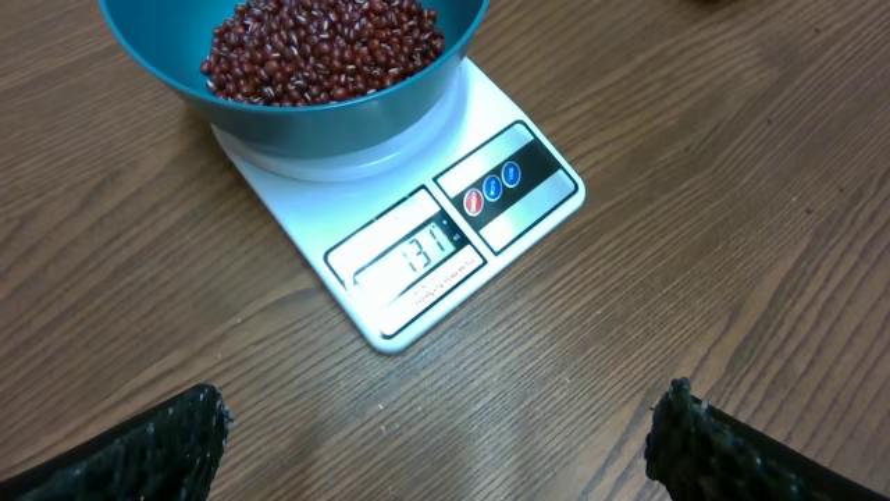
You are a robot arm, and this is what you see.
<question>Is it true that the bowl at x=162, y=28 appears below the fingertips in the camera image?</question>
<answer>No.</answer>
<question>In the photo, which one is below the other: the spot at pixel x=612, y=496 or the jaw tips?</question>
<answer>The spot at pixel x=612, y=496 appears below the jaw tips in the photo.</answer>
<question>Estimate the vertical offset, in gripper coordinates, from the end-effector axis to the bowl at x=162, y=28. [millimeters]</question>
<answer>Move the gripper 74mm up.</answer>
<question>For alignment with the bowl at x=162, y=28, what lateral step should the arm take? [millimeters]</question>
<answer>I'd say 133mm to the left.</answer>
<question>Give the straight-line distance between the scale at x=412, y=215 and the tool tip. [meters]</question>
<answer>It's 0.158m.</answer>
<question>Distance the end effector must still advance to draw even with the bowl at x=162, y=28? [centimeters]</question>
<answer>16.2cm more.</answer>
